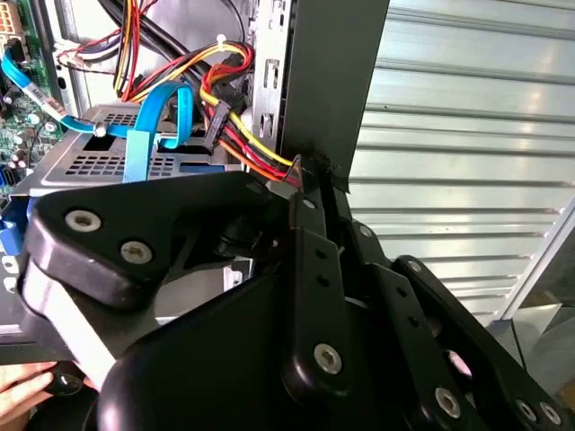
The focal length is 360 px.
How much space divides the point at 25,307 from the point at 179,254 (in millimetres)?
35

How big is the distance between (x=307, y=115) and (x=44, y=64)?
0.735ft

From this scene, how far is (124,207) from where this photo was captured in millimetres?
80

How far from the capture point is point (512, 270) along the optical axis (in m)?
0.511

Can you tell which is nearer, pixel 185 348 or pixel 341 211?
pixel 185 348

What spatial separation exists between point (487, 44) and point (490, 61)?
18mm

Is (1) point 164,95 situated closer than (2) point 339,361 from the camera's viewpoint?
No

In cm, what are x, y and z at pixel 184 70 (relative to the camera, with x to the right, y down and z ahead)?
(-6.5, -9.2, 22.7)

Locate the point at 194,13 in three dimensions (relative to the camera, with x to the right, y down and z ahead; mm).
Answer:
(-70, -152, 268)

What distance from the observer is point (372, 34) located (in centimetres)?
14.2

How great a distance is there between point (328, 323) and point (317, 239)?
0.031 m

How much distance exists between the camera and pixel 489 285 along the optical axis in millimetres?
521

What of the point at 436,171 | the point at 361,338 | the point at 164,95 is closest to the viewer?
the point at 361,338

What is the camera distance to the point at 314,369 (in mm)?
63

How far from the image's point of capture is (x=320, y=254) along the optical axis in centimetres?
9.6

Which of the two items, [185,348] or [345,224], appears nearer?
[185,348]

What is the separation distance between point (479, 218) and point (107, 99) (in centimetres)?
43.1

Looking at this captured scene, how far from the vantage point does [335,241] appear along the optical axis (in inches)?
5.05

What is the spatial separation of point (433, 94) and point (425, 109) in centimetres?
1.5

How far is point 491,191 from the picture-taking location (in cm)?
42.3

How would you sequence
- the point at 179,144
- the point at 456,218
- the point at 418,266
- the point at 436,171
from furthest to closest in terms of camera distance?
the point at 456,218 → the point at 436,171 → the point at 179,144 → the point at 418,266

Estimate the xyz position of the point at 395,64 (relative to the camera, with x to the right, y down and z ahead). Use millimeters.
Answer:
(99, -135, 319)

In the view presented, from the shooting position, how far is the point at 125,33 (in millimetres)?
209
